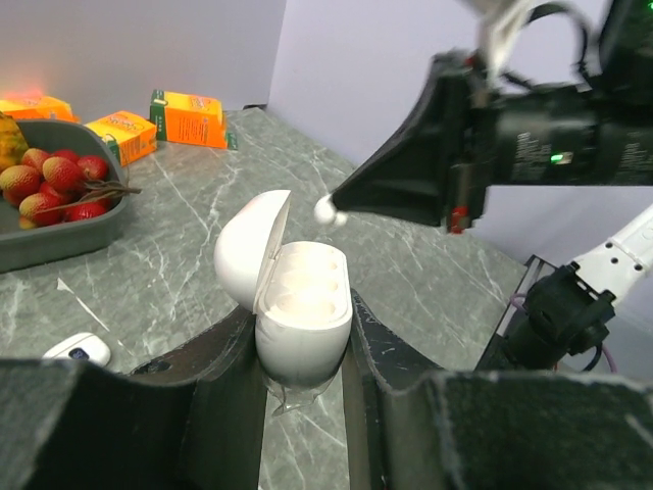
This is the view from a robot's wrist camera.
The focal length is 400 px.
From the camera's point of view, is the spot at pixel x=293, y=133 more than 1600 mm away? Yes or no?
no
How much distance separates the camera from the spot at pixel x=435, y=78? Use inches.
That's 8.9 in.
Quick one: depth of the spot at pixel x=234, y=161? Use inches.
Roughly 29.5 in from the viewpoint.
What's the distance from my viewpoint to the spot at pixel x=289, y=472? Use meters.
The depth is 0.358 m.
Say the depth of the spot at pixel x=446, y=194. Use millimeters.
252 mm from the camera.
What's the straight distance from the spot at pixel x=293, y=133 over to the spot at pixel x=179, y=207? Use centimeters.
They're about 39.7 cm apart.
